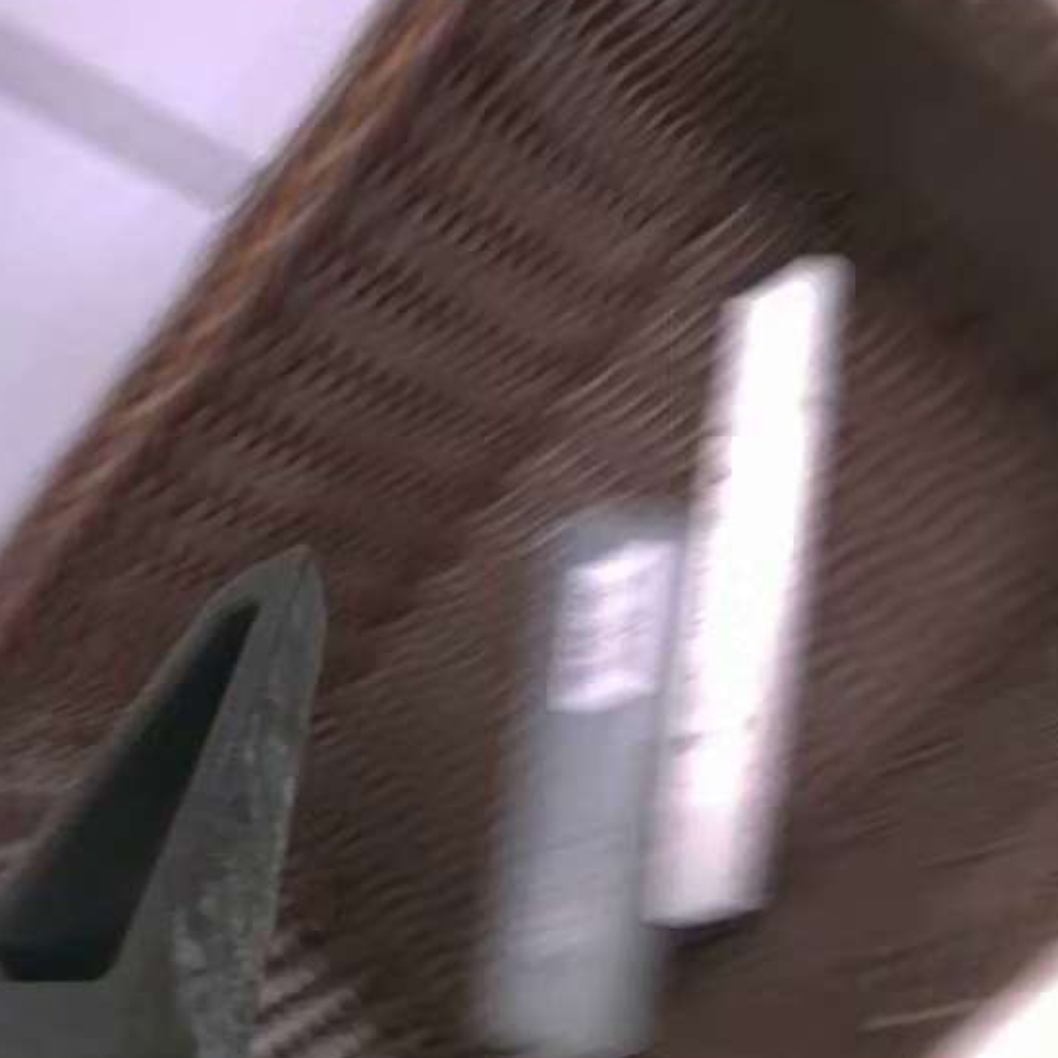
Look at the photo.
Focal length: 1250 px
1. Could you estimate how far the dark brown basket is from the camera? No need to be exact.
28 centimetres
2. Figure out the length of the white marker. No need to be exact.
16 centimetres
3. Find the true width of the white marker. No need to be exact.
3 centimetres
